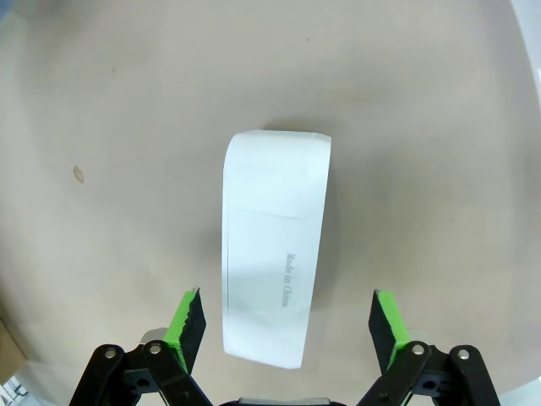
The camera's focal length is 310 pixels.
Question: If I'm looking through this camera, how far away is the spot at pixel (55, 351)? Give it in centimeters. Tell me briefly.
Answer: 34.6 cm or so.

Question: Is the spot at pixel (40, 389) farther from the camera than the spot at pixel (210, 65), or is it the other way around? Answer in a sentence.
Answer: That's the spot at pixel (40, 389).

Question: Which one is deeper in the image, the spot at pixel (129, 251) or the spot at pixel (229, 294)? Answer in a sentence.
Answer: The spot at pixel (129, 251) sits farther back.

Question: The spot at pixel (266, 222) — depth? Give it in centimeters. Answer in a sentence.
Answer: That's 13.6 cm.

